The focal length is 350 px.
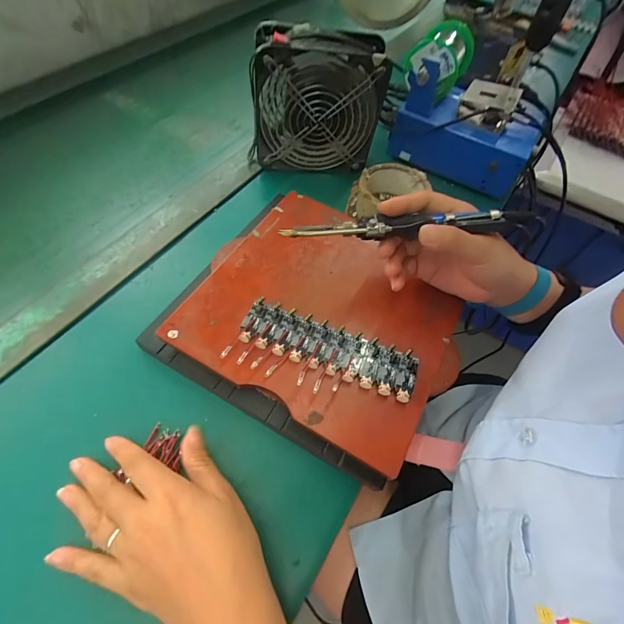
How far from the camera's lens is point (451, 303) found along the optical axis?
0.347m

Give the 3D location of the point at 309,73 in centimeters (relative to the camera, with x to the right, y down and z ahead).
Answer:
(-0.3, -26.1, 38.1)

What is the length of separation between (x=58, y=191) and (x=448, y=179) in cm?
52.0

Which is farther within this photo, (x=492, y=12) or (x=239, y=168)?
(x=492, y=12)

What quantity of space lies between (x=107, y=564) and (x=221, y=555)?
82 mm

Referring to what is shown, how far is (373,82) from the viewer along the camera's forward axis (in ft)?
1.288

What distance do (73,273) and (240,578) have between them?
0.328m

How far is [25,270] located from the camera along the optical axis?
0.378 m

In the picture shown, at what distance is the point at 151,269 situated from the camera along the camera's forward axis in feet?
1.246

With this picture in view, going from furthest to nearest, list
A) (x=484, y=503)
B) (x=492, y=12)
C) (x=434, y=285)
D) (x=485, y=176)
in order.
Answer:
1. (x=492, y=12)
2. (x=485, y=176)
3. (x=434, y=285)
4. (x=484, y=503)

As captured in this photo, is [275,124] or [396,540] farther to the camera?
[275,124]

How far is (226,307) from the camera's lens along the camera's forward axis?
32.4cm

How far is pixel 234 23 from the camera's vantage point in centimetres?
69.9

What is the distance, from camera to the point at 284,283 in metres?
0.346

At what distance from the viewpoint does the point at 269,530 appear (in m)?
0.266

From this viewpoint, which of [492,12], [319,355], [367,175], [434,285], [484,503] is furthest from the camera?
[492,12]

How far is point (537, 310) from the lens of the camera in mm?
340

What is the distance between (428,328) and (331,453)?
0.144 metres

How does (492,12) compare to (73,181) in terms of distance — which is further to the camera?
(492,12)

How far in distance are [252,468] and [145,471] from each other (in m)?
0.080

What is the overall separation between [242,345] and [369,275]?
14.7 centimetres

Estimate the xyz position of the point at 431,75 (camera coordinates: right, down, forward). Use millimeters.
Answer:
(152, -301, 443)

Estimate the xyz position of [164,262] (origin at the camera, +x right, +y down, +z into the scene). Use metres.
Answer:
(-0.165, -0.055, 0.388)
